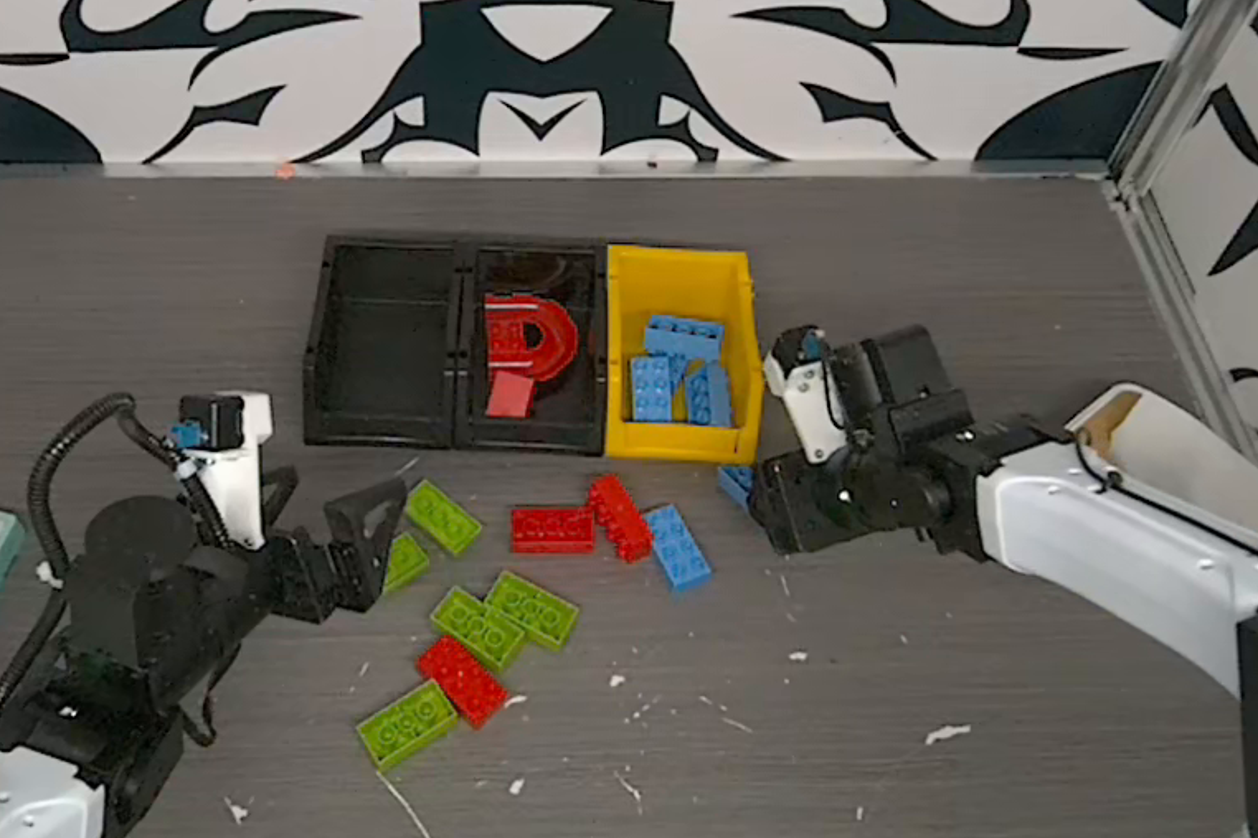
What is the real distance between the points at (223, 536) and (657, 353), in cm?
43.9
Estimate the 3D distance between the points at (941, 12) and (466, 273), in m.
0.52
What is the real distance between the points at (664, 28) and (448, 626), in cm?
58.8
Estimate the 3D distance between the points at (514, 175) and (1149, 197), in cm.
66.0
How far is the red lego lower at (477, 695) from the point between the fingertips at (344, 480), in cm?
19.1
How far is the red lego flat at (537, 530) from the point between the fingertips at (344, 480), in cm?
20.7
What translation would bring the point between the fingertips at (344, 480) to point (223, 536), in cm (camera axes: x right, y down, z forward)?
-6.2, 2.1, -8.7
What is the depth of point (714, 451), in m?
1.01
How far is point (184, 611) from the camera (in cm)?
66.0
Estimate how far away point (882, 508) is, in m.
0.77
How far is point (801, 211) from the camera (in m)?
1.25
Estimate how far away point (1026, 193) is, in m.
1.27
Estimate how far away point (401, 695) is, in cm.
87.9
